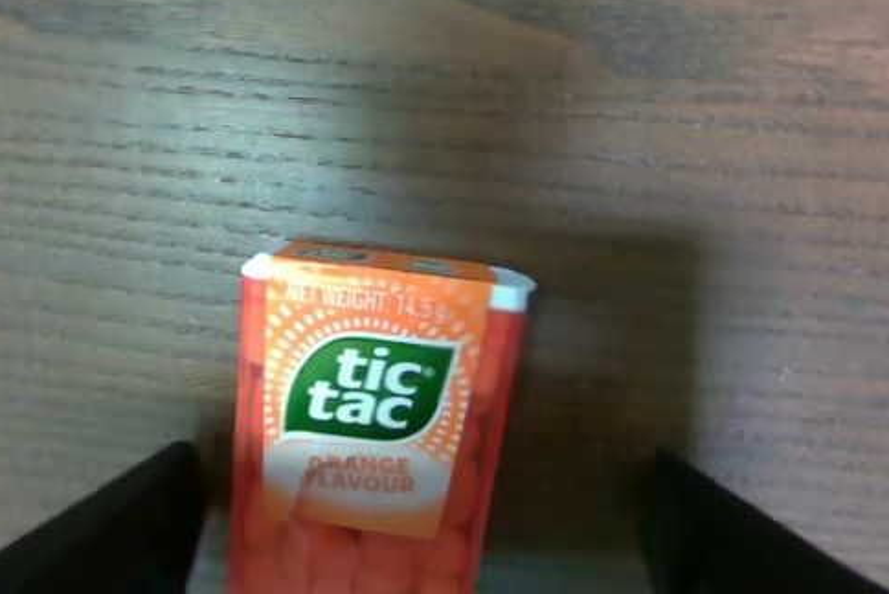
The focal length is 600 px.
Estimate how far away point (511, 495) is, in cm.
9.9
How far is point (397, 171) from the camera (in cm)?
9.1
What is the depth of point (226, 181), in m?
0.092
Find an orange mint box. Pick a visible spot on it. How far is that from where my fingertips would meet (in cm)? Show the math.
Where the fingertips would meet: pixel (409, 485), depth ≈ 9.6 cm
Orange mint box: pixel (381, 330), depth ≈ 7.8 cm
Ahead = object depth − fingertip depth = 7.8 − 9.6 = -1.8 cm
Right of the fingertips ≈ -0.4 cm
Down from the fingertips ≈ -2.7 cm
Distance = √(ahead² + right² + down²) = √((-1.8)² + (-0.4)² + (-2.7)²) = 3.3 cm
